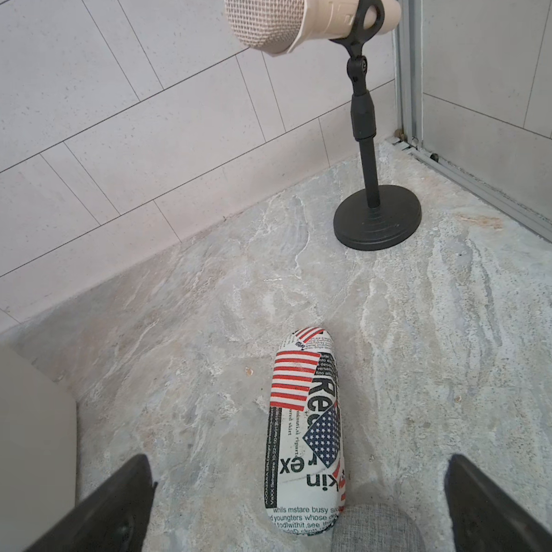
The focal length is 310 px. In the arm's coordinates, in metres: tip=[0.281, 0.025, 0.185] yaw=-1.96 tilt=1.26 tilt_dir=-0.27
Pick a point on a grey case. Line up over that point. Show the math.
Grey case: at (374, 530)
Spot straight below the gripper: below the picture
Offset right in the picture ≈ 0.001 m
Offset up in the picture ≈ 0.008 m
Picture right, in the arm's axes = (cos(yaw), sin(yaw)) = (cos(-1.96), sin(-1.96)) = (-0.379, -0.925)
Picture up, in the arm's axes = (-sin(yaw), cos(yaw)) = (0.925, -0.379)
Move = offset right × picture right + offset up × picture up = 0.001 × (-0.379, -0.925) + 0.008 × (0.925, -0.379) = (0.007, -0.004) m
Goal = tip + move = (0.281, 0.025) + (0.007, -0.004) = (0.288, 0.021) m
Length of the move = √(0.007² + (-0.004)²) = 0.008 m
Already lined up (within 0.02 m)? 0.008 < 0.02, so yes
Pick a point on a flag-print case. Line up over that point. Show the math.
Flag-print case: at (307, 427)
Spot straight below the gripper: below the picture
Offset right in the picture ≈ -0.039 m
Offset up in the picture ≈ 0.069 m
Picture right, in the arm's axes = (cos(yaw), sin(yaw)) = (cos(-1.96), sin(-1.96)) = (-0.379, -0.925)
Picture up, in the arm's axes = (-sin(yaw), cos(yaw)) = (0.925, -0.379)
Move = offset right × picture right + offset up × picture up = -0.039 × (-0.379, -0.925) + 0.069 × (0.925, -0.379) = (0.079, 0.010) m
Goal = tip + move = (0.281, 0.025) + (0.079, 0.010) = (0.360, 0.035) m
Length of the move = √(0.079² + 0.010²) = 0.080 m
Already lined up (within 0.02 m)? 0.080 ≥ 0.02, so no
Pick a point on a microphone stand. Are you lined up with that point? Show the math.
Microphone stand: at (376, 220)
Spot straight below the gripper: below the picture
Offset right in the picture ≈ 0.053 m
Offset up in the picture ≈ 0.309 m
Picture right, in the arm's axes = (cos(yaw), sin(yaw)) = (cos(-1.96), sin(-1.96)) = (-0.379, -0.925)
Picture up, in the arm's axes = (-sin(yaw), cos(yaw)) = (0.925, -0.379)
Move = offset right × picture right + offset up × picture up = 0.053 × (-0.379, -0.925) + 0.309 × (0.925, -0.379) = (0.266, -0.166) m
Goal = tip + move = (0.281, 0.025) + (0.266, -0.166) = (0.547, -0.141) m
Length of the move = √(0.266² + (-0.166)²) = 0.314 m
Lined up (within 0.02 m)? 0.314 ≥ 0.02, so no
